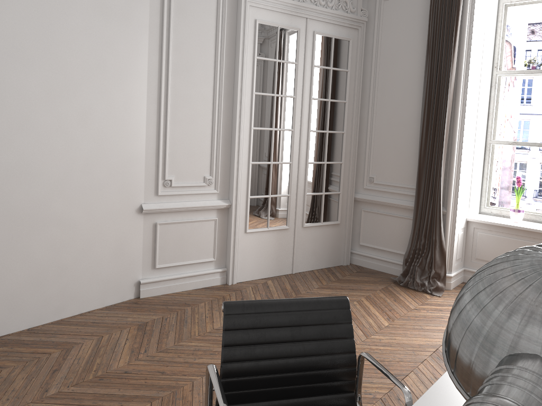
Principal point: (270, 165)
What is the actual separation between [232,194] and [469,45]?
269cm

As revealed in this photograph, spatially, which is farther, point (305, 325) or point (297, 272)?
point (297, 272)

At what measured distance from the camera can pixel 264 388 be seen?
1.62 metres

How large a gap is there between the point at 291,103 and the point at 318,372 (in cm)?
333

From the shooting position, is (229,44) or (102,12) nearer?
(102,12)

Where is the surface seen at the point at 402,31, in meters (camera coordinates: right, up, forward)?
(1.38, 1.41, 4.94)

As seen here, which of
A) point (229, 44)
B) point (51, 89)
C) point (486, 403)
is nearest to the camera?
point (486, 403)

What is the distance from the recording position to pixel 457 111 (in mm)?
4539

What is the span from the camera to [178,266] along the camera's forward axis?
4238 mm

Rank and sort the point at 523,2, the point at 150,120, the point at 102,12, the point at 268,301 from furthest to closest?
the point at 523,2
the point at 150,120
the point at 102,12
the point at 268,301

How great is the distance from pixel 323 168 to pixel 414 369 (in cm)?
237

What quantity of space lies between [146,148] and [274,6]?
181 centimetres

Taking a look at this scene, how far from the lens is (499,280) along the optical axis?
433mm

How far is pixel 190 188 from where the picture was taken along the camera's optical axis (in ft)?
13.9

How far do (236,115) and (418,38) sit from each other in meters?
2.09

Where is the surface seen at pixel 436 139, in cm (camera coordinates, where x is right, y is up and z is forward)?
(164, 26, 463)

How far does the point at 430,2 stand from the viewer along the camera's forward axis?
15.5ft

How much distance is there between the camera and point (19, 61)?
10.3ft

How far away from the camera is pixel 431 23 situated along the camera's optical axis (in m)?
4.62

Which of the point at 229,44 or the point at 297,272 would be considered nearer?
the point at 229,44

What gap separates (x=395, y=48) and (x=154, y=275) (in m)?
3.35

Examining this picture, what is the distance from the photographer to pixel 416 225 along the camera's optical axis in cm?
477

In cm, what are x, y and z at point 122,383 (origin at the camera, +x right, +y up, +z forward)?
(-87, -127, 273)
